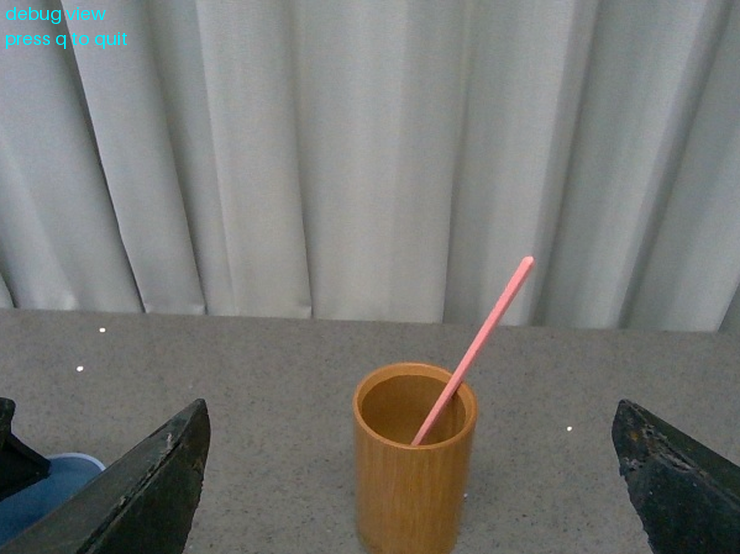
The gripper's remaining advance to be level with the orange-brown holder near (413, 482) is 0.131 m.
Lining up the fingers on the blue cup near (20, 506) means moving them 0.230 m to the left and 0.204 m down.
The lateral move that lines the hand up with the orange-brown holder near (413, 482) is 0.024 m to the right.
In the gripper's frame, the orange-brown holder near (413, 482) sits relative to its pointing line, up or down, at 0.179 m down.
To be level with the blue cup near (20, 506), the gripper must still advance 0.131 m.
